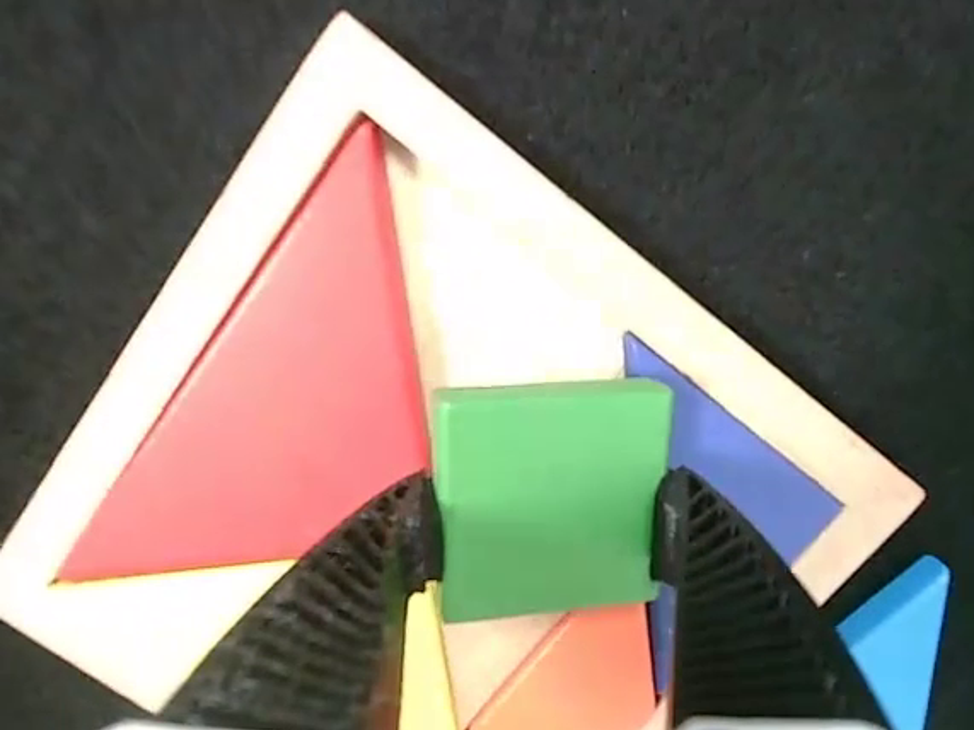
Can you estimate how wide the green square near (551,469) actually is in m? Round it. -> around 0.03 meters
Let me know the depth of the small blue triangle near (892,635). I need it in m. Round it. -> around 0.14 meters
